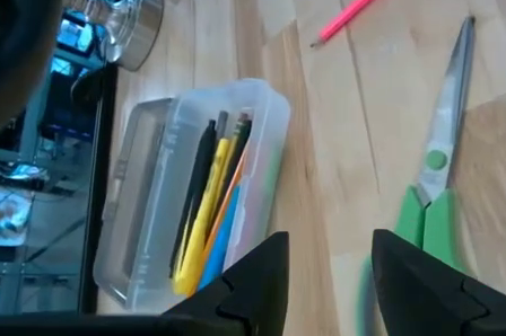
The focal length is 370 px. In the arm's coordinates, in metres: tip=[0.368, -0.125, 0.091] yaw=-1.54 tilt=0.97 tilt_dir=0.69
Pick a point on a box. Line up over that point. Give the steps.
Box: pixel (142, 258)
Where the gripper would land: (456, 277)
Offset right in the image ≈ -0.269 m
Offset up in the image ≈ 0.034 m
Image right, in the arm's axes = (cos(yaw), sin(yaw)) = (cos(-1.54), sin(-1.54)) = (0.031, -1.000)
Image up, in the arm's axes = (-sin(yaw), cos(yaw)) = (1.000, 0.031)
Move = offset right × image right + offset up × image up = -0.269 × (0.031, -1.000) + 0.034 × (1.000, 0.031) = (0.026, 0.270) m
Goal = tip + move = (0.368, -0.125) + (0.026, 0.270) = (0.394, 0.145) m
Length of the move = √(0.026² + 0.270²) = 0.271 m
Lined up before moving (within 0.02 m)? 0.271 ≥ 0.02, so no
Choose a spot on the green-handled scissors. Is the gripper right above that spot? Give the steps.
Green-handled scissors: pixel (426, 228)
Where the gripper would land: (456, 277)
Offset right in the image ≈ -0.008 m
Offset up in the image ≈ 0.024 m
Image right, in the arm's axes = (cos(yaw), sin(yaw)) = (cos(-1.54), sin(-1.54)) = (0.031, -1.000)
Image up, in the arm's axes = (-sin(yaw), cos(yaw)) = (1.000, 0.031)
Move = offset right × image right + offset up × image up = -0.008 × (0.031, -1.000) + 0.024 × (1.000, 0.031) = (0.024, 0.009) m
Goal = tip + move = (0.368, -0.125) + (0.024, 0.009) = (0.392, -0.116) m
Length of the move = √(0.024² + 0.009²) = 0.026 m
Lined up (within 0.02 m)? 0.026 ≥ 0.02, so no
